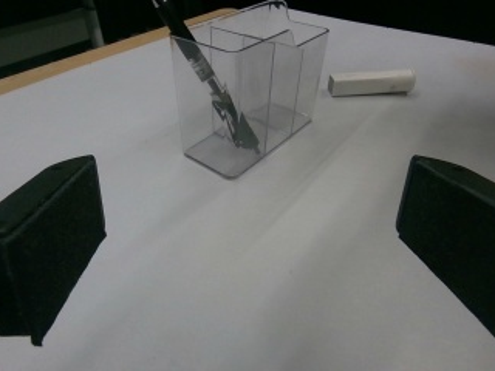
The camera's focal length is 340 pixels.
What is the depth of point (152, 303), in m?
0.189
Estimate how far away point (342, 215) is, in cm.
23.8
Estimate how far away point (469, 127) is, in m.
0.324
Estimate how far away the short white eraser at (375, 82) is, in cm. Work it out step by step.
Actual size ~ 9.3 cm
Edges: (328, 85), (414, 80)
Size in pixels = sqrt((414 - 328)**2 + (85 - 80)**2) = 86 px
Depth = focal length * actual size / size in pixels = 340 * 9.3 / 86 = 36.8 cm
